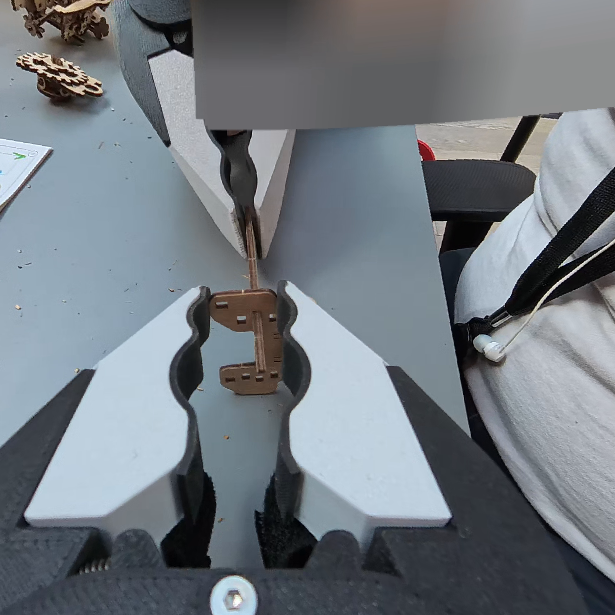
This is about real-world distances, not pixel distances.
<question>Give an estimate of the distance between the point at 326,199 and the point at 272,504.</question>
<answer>The distance is about 0.184 meters.</answer>
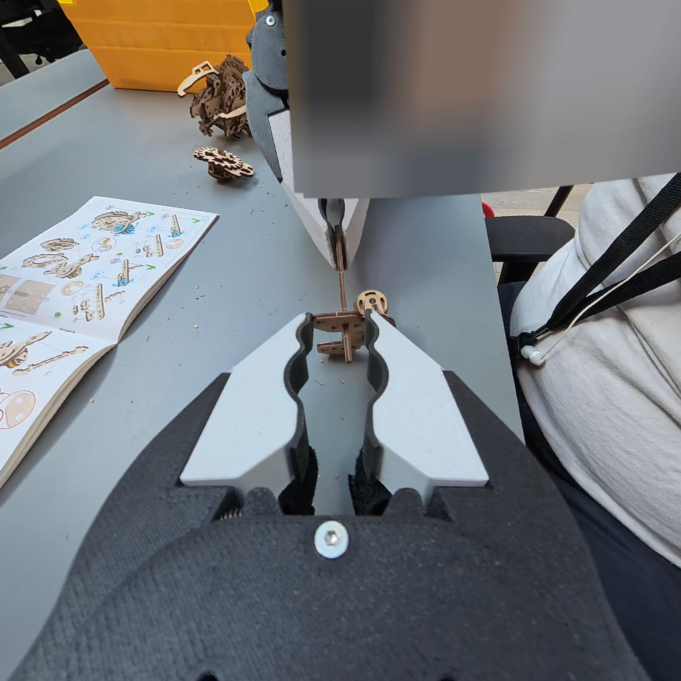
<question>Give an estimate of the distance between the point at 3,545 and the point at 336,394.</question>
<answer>The distance is about 0.177 meters.</answer>
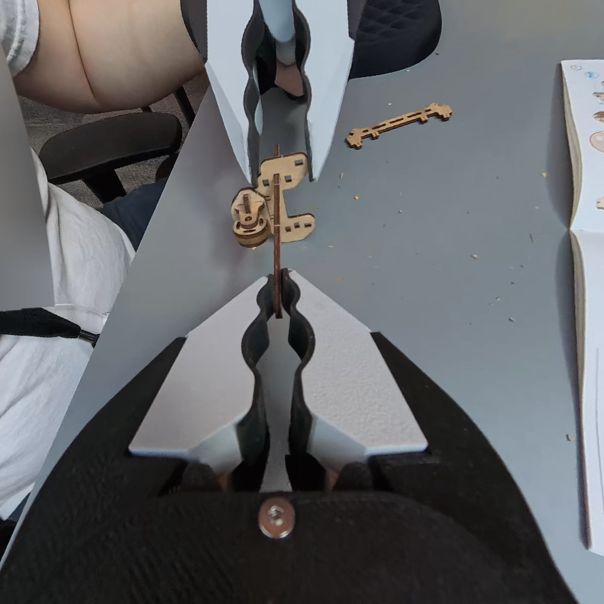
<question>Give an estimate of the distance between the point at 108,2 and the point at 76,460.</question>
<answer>The distance is about 0.393 meters.</answer>
